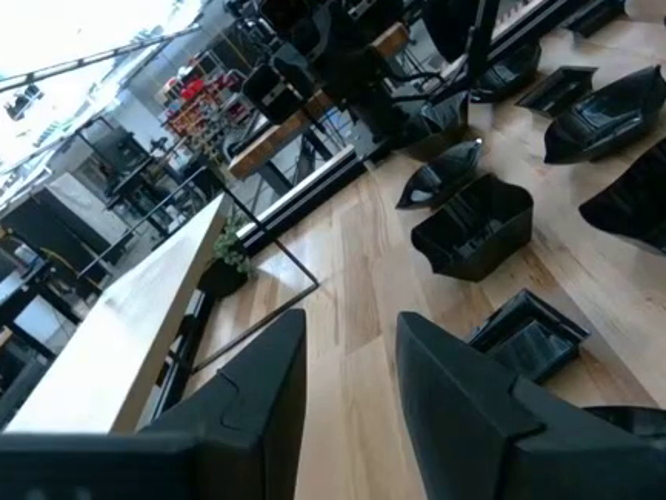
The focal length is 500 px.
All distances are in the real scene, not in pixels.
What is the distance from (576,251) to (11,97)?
15.710 ft

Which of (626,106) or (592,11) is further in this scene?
(592,11)

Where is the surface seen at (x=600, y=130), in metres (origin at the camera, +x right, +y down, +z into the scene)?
(0.225, -0.101, 0.426)

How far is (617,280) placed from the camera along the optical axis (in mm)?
305

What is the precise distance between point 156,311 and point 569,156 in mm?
350

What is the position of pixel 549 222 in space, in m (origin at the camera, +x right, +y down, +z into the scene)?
(0.165, -0.021, 0.385)

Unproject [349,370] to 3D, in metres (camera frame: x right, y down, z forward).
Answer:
(0.013, 0.099, 0.413)

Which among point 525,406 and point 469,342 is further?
point 469,342

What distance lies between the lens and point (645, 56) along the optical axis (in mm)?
470

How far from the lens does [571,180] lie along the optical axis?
0.405 metres

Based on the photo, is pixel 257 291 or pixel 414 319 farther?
pixel 257 291

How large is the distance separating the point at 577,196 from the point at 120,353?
35.6 cm

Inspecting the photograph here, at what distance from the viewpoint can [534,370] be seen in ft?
0.959

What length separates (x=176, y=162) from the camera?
3.779m

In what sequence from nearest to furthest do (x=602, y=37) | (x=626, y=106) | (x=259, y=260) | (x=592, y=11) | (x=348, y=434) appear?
(x=348, y=434) < (x=626, y=106) < (x=602, y=37) < (x=592, y=11) < (x=259, y=260)

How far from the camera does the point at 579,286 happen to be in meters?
0.320

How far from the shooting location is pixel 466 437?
0.073 metres

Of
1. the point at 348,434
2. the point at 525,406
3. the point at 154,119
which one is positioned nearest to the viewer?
the point at 525,406

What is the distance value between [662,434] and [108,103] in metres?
4.762

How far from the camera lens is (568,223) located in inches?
14.61

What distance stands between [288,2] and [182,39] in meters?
4.233

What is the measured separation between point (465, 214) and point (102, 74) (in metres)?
4.622

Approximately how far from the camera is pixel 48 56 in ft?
13.174
